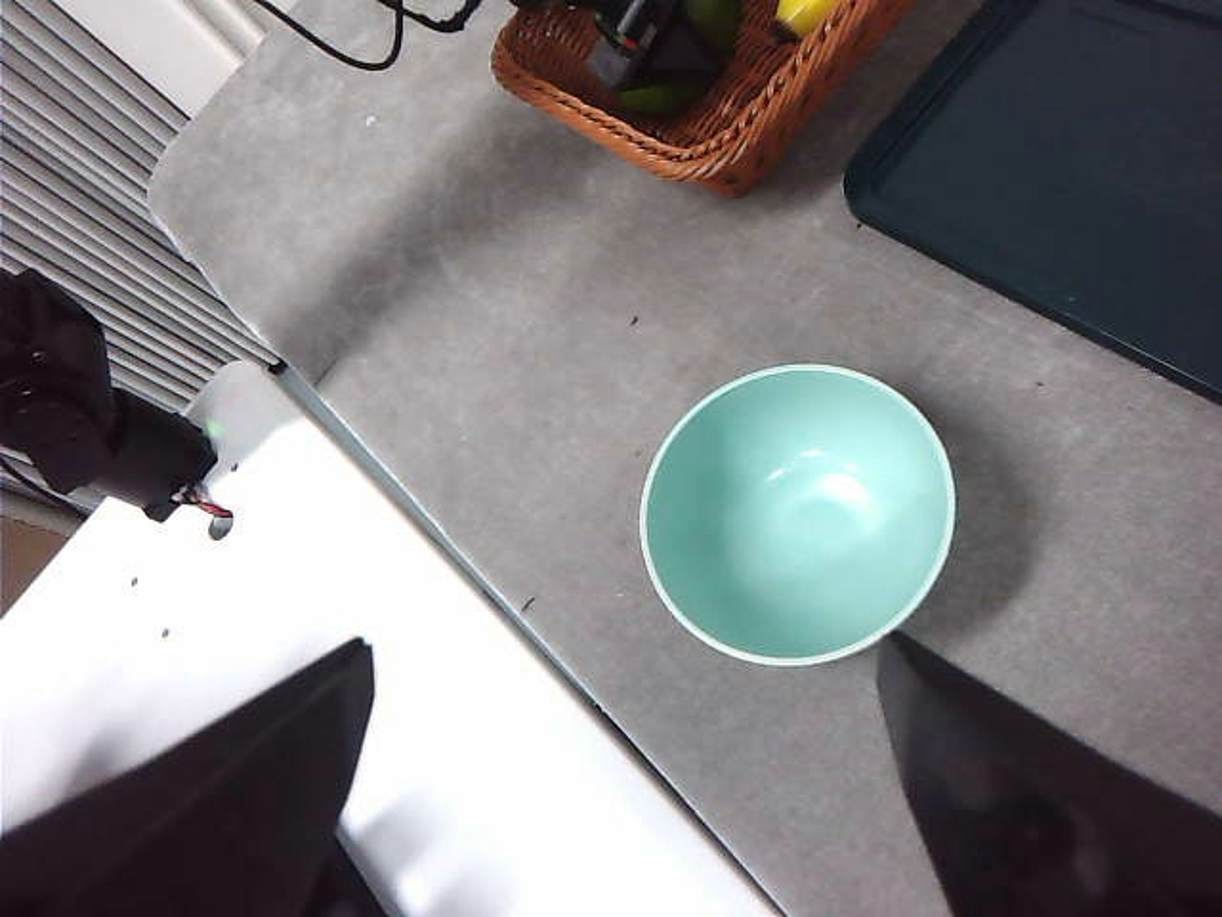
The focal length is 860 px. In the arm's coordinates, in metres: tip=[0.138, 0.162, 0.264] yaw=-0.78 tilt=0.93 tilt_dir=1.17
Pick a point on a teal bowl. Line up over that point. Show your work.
Teal bowl: pixel (799, 497)
Where the gripper would land: (910, 808)
Gap right in the picture ≈ -0.028 m
Gap up in the picture ≈ 0.127 m
Picture right, in the arm's axes = (cos(yaw), sin(yaw)) = (cos(-0.78), sin(-0.78)) = (0.711, -0.703)
Picture up, in the arm's axes = (-sin(yaw), cos(yaw)) = (0.703, 0.711)
Move = gap right × picture right + gap up × picture up = -0.028 × (0.711, -0.703) + 0.127 × (0.703, 0.711) = (0.069, 0.110) m
Goal = tip + move = (0.138, 0.162) + (0.069, 0.110) = (0.207, 0.272) m
Distance to move = √(0.069² + 0.110²) = 0.130 m
Lined up to begin with (within 0.02 m)? 0.130 ≥ 0.02, so no
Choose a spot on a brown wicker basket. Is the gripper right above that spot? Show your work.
Brown wicker basket: pixel (728, 142)
Where the gripper would land: (910, 808)
Gap right in the picture ≈ -0.032 m
Gap up in the picture ≈ 0.280 m
Picture right, in the arm's axes = (cos(yaw), sin(yaw)) = (cos(-0.78), sin(-0.78)) = (0.711, -0.703)
Picture up, in the arm's axes = (-sin(yaw), cos(yaw)) = (0.703, 0.711)
Move = gap right × picture right + gap up × picture up = -0.032 × (0.711, -0.703) + 0.280 × (0.703, 0.711) = (0.174, 0.222) m
Goal = tip + move = (0.138, 0.162) + (0.174, 0.222) = (0.312, 0.384) m
Distance to move = √(0.174² + 0.222²) = 0.282 m
Lined up (within 0.02 m)? 0.282 ≥ 0.02, so no
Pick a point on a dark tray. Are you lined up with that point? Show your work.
Dark tray: pixel (1051, 157)
Where the gripper would land: (910, 808)
Gap right in the picture ≈ 0.100 m
Gap up in the picture ≈ 0.271 m
Picture right, in the arm's axes = (cos(yaw), sin(yaw)) = (cos(-0.78), sin(-0.78)) = (0.711, -0.703)
Picture up, in the arm's axes = (-sin(yaw), cos(yaw)) = (0.703, 0.711)
Move = gap right × picture right + gap up × picture up = 0.100 × (0.711, -0.703) + 0.271 × (0.703, 0.711) = (0.262, 0.122) m
Goal = tip + move = (0.138, 0.162) + (0.262, 0.122) = (0.400, 0.284) m
Distance to move = √(0.262² + 0.122²) = 0.289 m
Lined up (within 0.02 m)? 0.289 ≥ 0.02, so no
